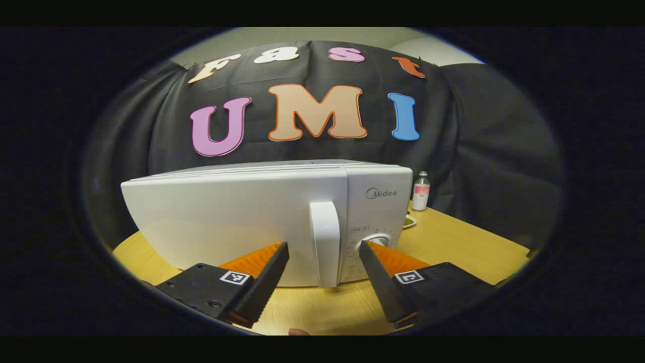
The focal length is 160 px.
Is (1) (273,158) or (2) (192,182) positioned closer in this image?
(2) (192,182)

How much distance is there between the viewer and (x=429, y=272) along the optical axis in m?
0.070

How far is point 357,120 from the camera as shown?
54.3cm

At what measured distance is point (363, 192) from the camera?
0.149m

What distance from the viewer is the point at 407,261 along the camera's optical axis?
3.92 inches

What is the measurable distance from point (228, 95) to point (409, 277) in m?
0.748

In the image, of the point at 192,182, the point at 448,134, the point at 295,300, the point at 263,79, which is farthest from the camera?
the point at 448,134

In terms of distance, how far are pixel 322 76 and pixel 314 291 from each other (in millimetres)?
718

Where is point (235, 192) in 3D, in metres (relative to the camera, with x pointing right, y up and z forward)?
(-0.083, -0.009, 0.137)

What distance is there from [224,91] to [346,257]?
74.5cm

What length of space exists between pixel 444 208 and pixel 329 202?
0.757 meters

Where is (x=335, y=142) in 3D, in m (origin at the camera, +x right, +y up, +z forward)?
(0.048, 0.168, 0.555)

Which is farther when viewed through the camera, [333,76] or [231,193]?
[333,76]

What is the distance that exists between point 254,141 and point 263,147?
4.3 cm

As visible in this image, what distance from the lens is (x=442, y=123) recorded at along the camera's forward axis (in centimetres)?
53.3

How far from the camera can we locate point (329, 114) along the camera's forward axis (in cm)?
52.1

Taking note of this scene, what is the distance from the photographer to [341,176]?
14.4 centimetres

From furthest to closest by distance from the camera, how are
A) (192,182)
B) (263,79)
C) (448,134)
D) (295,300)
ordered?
(448,134), (263,79), (295,300), (192,182)

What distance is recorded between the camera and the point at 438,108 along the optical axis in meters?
0.518

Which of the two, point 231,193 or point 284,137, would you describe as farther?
point 284,137

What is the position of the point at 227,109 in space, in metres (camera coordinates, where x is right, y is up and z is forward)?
(-0.370, 0.331, 0.477)

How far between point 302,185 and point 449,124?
0.795 meters

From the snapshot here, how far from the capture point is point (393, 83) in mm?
515
